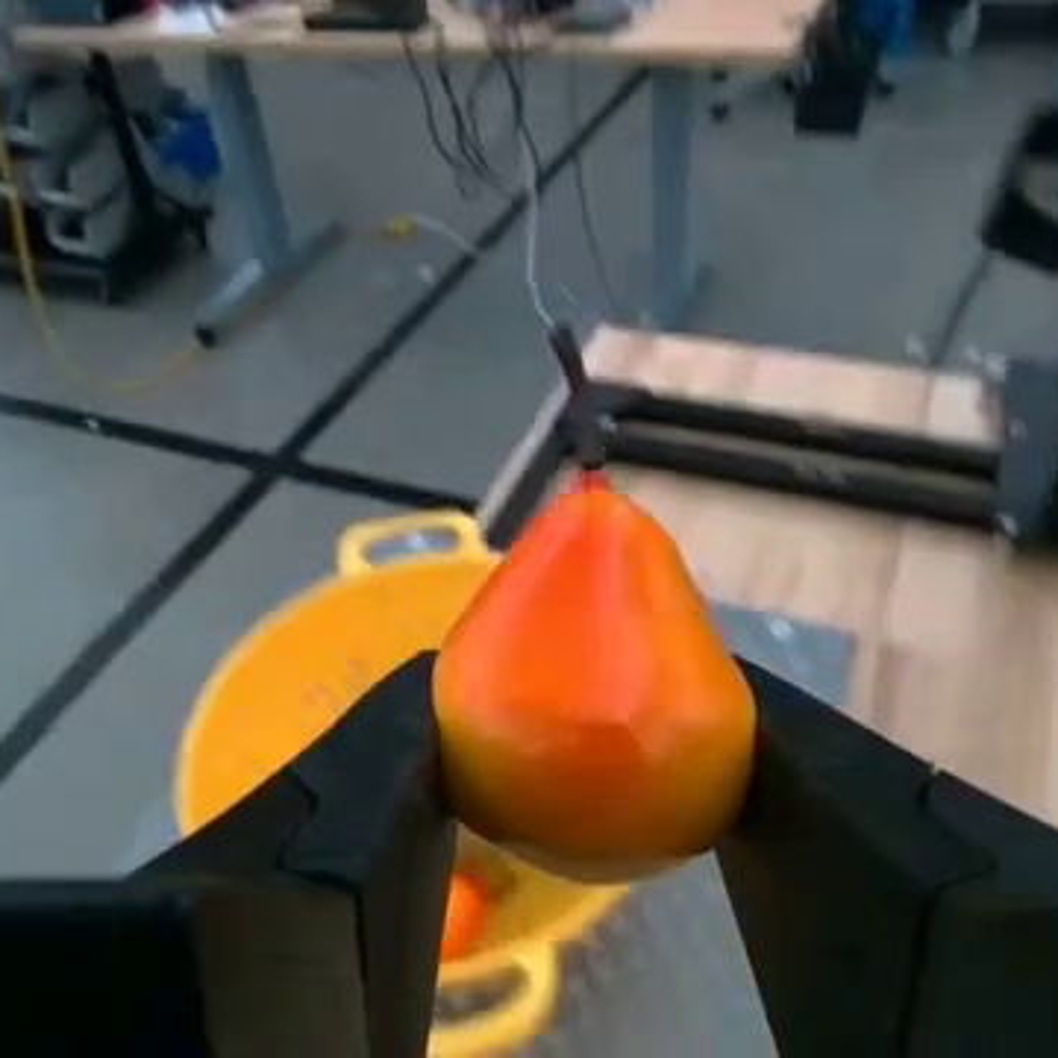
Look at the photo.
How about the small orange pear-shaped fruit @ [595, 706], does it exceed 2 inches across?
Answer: No.
